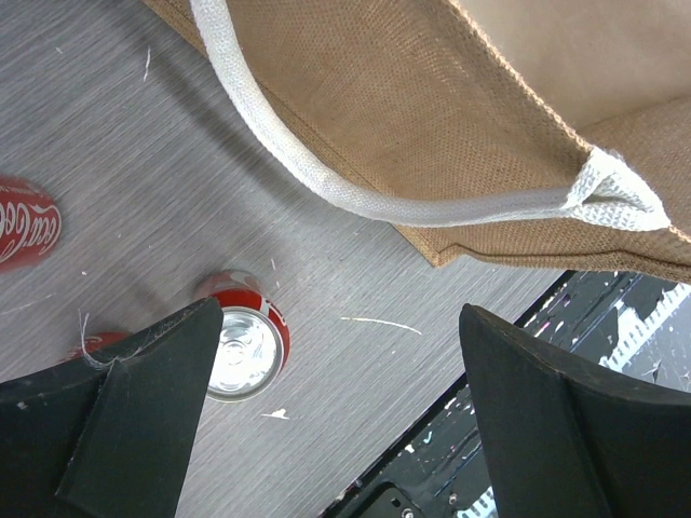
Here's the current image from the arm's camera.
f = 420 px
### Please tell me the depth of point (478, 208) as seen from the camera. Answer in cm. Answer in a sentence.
Along the camera's viewing axis, point (478, 208) is 16cm out.

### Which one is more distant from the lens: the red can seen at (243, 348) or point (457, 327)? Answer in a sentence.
Of the red can seen at (243, 348) and point (457, 327), the camera is farther from point (457, 327).

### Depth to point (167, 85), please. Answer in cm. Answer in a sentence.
The z-distance from the camera to point (167, 85) is 31cm.

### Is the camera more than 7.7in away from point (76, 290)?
Yes

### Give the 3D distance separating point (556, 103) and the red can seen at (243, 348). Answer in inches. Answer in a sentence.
As the crow flies, point (556, 103) to the red can seen at (243, 348) is 11in.

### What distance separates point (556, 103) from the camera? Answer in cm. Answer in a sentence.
Point (556, 103) sits 30cm from the camera.

